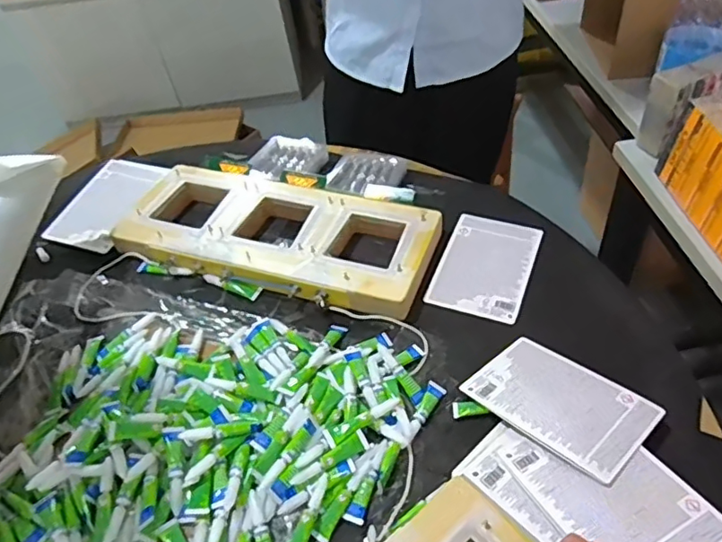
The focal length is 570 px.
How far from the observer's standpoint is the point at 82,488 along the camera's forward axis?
55.2 cm

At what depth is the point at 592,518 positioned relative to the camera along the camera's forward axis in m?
0.467

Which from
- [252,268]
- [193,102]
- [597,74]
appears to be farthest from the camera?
[193,102]

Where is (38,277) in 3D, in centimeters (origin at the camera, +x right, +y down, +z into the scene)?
(-43.7, 0.9, 79.9)

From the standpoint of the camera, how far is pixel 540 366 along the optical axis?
60.8cm

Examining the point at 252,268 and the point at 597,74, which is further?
the point at 597,74

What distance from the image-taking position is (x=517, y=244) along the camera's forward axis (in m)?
0.746

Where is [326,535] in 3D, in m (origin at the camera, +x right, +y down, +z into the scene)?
(-0.031, 0.242, 0.523)

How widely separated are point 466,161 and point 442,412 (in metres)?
0.618

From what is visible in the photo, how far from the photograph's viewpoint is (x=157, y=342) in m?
0.674

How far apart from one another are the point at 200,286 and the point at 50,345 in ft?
0.610

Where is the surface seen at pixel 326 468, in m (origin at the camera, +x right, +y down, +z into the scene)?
(-0.032, 0.190, 0.548)

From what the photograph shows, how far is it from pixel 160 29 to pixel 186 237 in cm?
181.1

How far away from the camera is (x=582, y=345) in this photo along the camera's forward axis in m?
0.629

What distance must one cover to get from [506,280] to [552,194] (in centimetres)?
127.2

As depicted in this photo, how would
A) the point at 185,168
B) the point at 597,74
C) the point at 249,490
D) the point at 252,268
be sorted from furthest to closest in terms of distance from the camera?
the point at 597,74, the point at 185,168, the point at 252,268, the point at 249,490

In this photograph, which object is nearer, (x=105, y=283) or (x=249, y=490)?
(x=249, y=490)

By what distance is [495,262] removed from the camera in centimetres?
73.4

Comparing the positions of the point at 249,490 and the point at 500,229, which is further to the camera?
the point at 500,229

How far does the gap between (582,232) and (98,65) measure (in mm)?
1915

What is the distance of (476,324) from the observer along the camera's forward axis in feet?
2.194

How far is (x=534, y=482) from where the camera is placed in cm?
50.2

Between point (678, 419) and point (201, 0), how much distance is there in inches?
88.29
